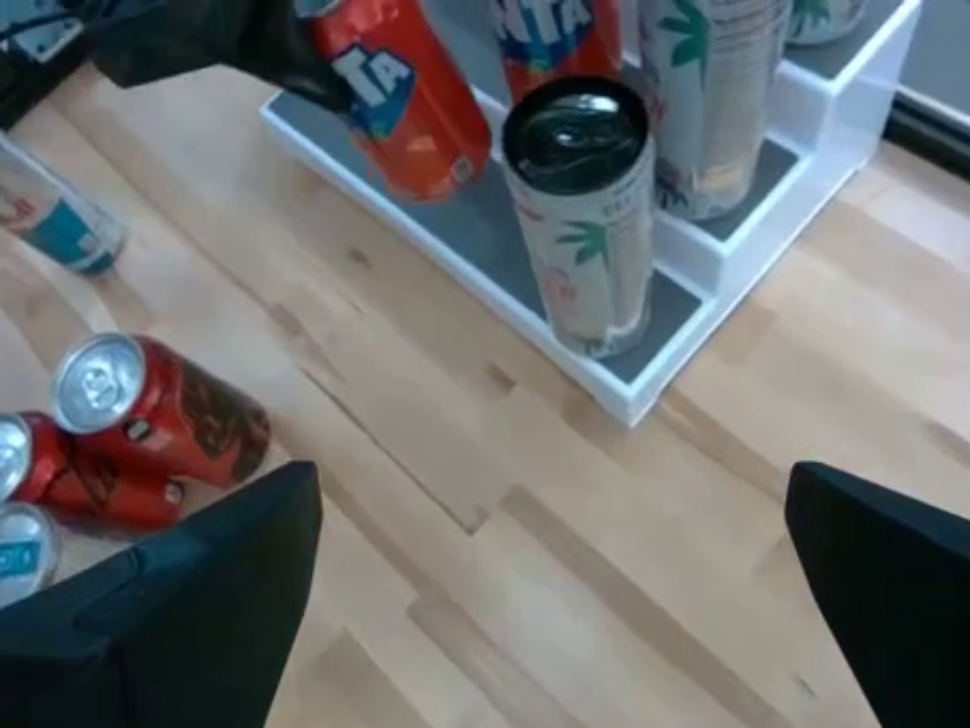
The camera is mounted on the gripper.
Which way should I push the white can at (x=579, y=138) to get it farther from the glossy metal can at (x=18, y=459): left or right, from the camera's view?
right
Would it be false to say the glossy metal can at (x=18, y=459) is to the left of the white can at (x=579, y=138) from the camera's view?
no
Suppose you tipped the photo onto its side so its top edge faced right. Which of the glossy metal can at (x=18, y=459) or the white can at (x=579, y=138) would sit nearer the left edge?
the glossy metal can
